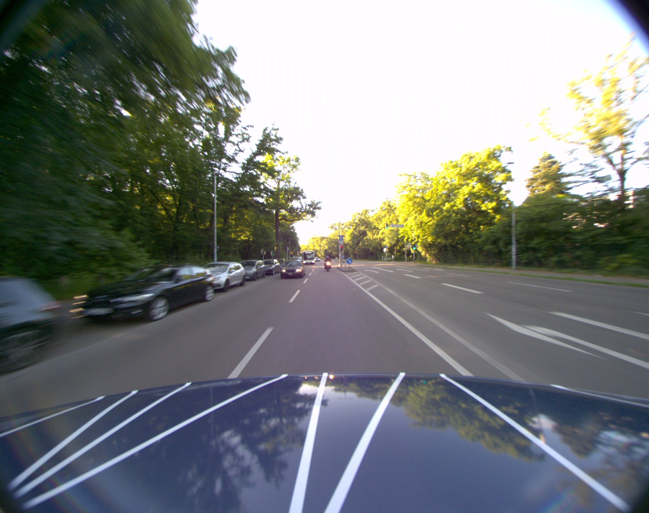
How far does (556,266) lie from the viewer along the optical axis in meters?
15.7

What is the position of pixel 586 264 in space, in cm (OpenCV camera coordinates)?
(1670, 35, 1461)

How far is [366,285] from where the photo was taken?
480 inches

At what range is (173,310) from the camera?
7040 mm

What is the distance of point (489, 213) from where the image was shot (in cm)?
2827

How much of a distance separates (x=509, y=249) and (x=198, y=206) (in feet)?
97.1

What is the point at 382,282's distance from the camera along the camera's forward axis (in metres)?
13.4

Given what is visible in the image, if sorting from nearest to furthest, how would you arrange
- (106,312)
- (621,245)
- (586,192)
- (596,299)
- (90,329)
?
(106,312) < (90,329) < (596,299) < (621,245) < (586,192)

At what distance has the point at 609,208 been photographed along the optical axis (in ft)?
47.8

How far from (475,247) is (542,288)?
663 inches

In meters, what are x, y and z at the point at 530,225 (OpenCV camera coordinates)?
(15.51, -2.53, 17.26)

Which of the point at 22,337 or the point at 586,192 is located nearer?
the point at 22,337

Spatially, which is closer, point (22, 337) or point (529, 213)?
point (22, 337)

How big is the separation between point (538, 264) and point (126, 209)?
32112 millimetres

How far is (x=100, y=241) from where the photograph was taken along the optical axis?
1091cm

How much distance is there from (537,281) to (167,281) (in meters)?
16.5

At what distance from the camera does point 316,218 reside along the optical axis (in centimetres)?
3899

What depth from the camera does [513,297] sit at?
771cm

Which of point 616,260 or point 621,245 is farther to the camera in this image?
point 621,245

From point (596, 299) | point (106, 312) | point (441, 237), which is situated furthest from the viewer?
point (441, 237)

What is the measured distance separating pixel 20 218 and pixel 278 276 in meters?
14.6

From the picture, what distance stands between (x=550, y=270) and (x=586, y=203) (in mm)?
5365

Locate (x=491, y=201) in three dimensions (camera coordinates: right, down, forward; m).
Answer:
(17.37, -6.06, 23.92)
